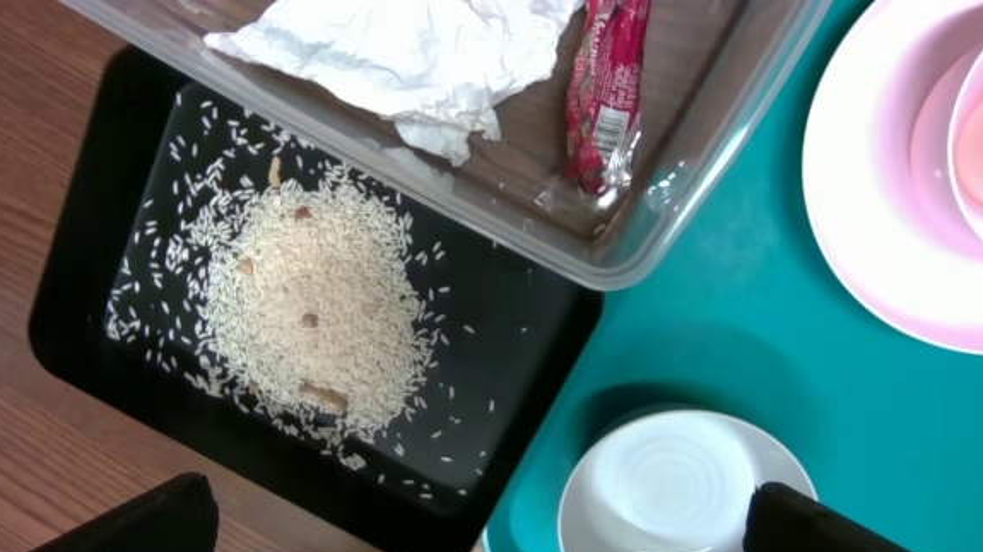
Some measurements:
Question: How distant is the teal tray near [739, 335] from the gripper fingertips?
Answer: 23.8 cm.

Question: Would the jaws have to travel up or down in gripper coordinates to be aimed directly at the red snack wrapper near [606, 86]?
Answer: Up.

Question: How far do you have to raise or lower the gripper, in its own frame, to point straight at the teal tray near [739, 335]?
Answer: 7.1 cm down.

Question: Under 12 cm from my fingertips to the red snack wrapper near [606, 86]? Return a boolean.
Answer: False

